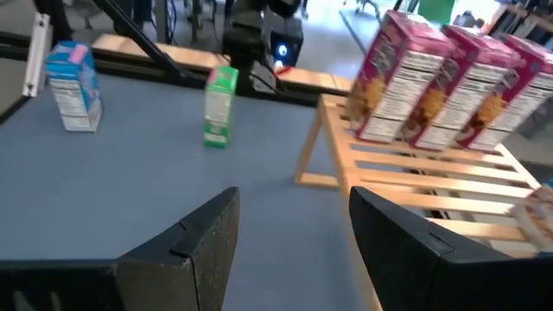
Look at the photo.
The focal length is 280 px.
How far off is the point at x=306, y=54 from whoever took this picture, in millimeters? 2724 mm
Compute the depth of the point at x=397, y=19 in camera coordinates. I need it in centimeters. 26.0 cm
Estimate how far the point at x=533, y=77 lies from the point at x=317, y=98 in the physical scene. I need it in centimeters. 41.9 cm
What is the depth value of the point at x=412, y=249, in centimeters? 6.8 cm
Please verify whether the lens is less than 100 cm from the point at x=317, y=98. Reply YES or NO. YES
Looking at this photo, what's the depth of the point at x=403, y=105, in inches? 10.9 in
